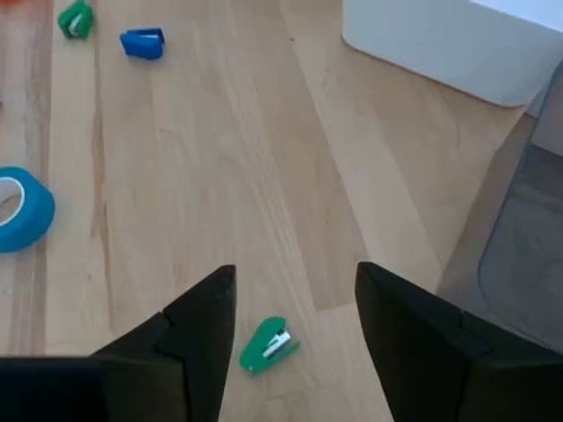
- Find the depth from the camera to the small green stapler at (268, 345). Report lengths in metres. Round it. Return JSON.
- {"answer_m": 0.24}
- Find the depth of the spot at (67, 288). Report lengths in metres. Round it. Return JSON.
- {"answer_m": 0.27}
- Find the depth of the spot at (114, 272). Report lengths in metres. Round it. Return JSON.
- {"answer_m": 0.27}
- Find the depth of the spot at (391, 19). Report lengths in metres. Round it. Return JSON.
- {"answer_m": 0.32}
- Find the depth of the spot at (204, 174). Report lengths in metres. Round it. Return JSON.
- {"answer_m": 0.31}
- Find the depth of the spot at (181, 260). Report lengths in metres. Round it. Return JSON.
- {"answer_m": 0.28}
